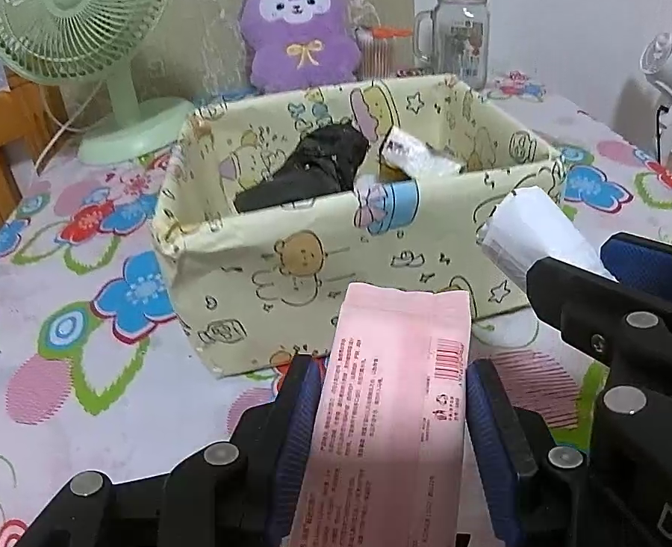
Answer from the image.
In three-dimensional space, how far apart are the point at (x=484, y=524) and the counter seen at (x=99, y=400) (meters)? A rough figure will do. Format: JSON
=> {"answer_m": 0.21}
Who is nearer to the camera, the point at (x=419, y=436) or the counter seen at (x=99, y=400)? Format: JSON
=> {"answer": "point at (x=419, y=436)"}
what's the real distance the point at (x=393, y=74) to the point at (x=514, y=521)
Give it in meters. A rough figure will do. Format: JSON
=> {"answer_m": 0.62}
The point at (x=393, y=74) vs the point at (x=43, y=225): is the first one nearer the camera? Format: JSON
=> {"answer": false}
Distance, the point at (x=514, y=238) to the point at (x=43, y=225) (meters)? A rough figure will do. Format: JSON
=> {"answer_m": 0.44}
